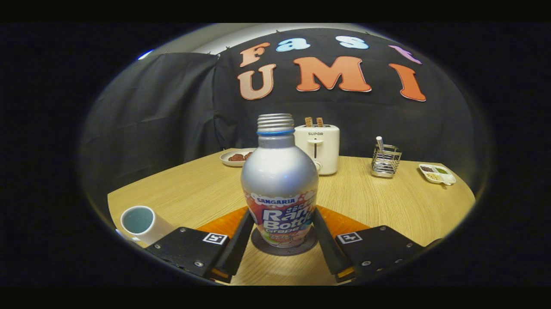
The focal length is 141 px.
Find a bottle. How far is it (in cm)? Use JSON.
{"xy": [279, 189], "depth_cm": 9.5}
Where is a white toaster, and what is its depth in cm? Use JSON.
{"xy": [321, 147], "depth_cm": 37.0}
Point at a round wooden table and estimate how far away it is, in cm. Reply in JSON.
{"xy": [388, 202], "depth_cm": 21.4}
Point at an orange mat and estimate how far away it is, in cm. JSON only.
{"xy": [344, 222], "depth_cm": 9.7}
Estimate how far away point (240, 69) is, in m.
0.674
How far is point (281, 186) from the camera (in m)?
0.095
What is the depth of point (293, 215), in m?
0.108
